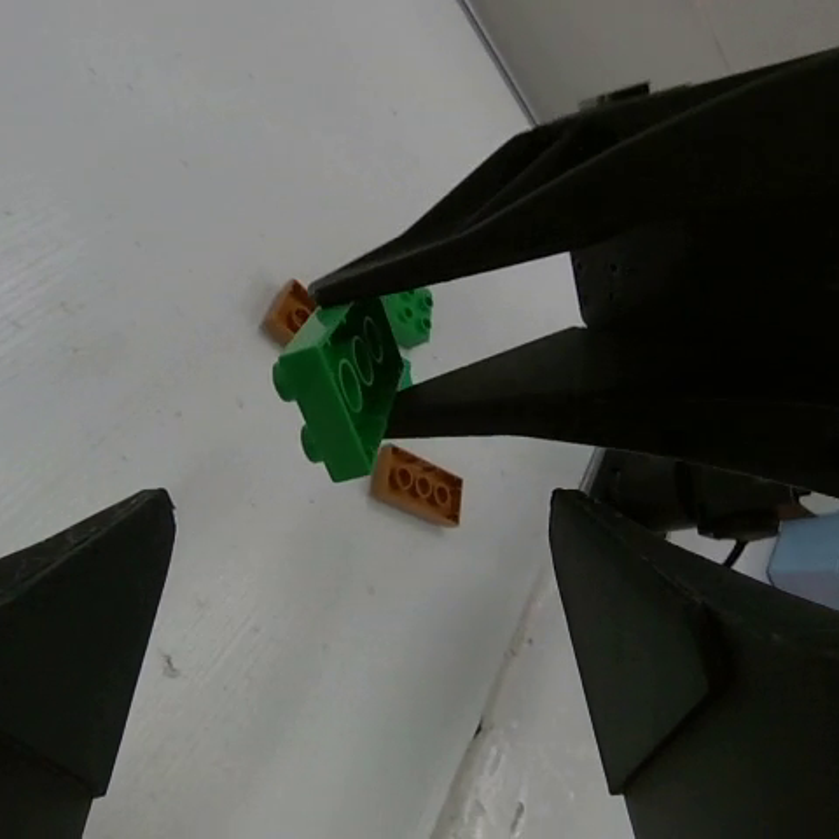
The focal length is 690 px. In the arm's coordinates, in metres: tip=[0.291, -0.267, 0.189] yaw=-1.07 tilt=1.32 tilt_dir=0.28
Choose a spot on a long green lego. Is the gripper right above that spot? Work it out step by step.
Long green lego: pixel (339, 367)
Going straight down, the gripper lands at: (86, 584)
Error right in the picture ~ -0.010 m, after correcting for the viewing angle (in raw pixels, the point is right of the landing spot)
Error up in the picture ~ 0.028 m
Picture right, in the arm's axes = (cos(yaw), sin(yaw)) = (cos(-1.07), sin(-1.07)) = (0.480, -0.877)
Picture up, in the arm's axes = (-sin(yaw), cos(yaw)) = (0.877, 0.480)
Move = error right * picture right + error up * picture up = -0.010 * (0.480, -0.877) + 0.028 * (0.877, 0.480) = (0.020, 0.022) m
New position = tip + move = (0.291, -0.267) + (0.020, 0.022) = (0.311, -0.245) m
Distance to move = sqrt(0.020**2 + 0.022**2) = 0.030 m
Lined up (within 0.02 m)? 0.030 >= 0.02, so no
